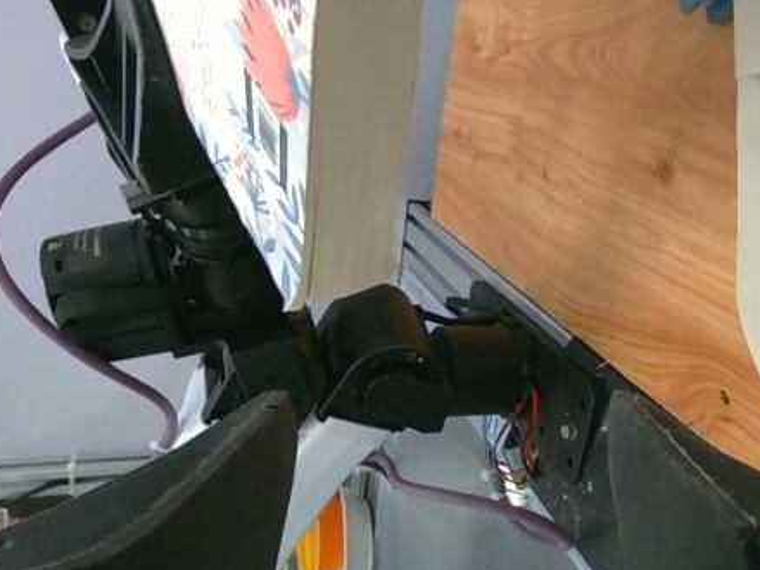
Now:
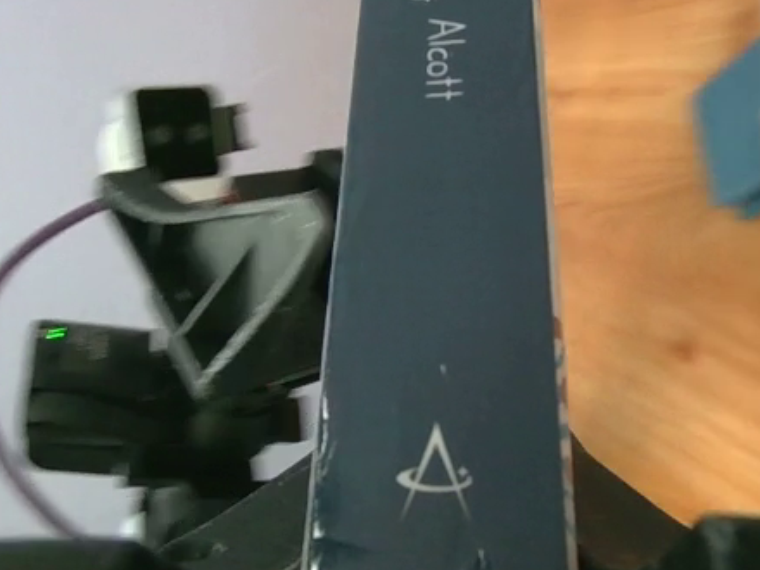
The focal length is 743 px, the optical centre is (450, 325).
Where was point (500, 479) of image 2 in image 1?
moved
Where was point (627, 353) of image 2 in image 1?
[611, 184]
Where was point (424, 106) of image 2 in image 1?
moved
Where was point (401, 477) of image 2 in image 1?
moved
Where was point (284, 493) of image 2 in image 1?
on the gripper
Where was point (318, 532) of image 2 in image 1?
on the gripper
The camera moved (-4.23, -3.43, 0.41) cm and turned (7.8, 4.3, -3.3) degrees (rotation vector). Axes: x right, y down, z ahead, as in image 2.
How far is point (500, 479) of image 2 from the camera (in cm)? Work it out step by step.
Match in image 1: it moved, so can't triangulate
Estimated depth ≈ 7.1 cm
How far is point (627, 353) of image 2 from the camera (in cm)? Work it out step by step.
Match in image 1: (611, 184)
Lens distortion: small
Corrected for the turn = (611, 184) rotated by (-7.8, -4.3, 3.3) degrees = (556, 296)
Parallax in x = 556 − 627 = -71 px
Pixels from centre = 556 − 450 = 106 px
Depth = (focal length × move right − pixels from centre × move ahead) ÷ parallax = (743 × (-4.23) − 106 × 0.41) ÷ (-71) = (-3142.89 − 43.46) ÷ (-71) = -3186.35 ÷ (-71) = 44.9 cm
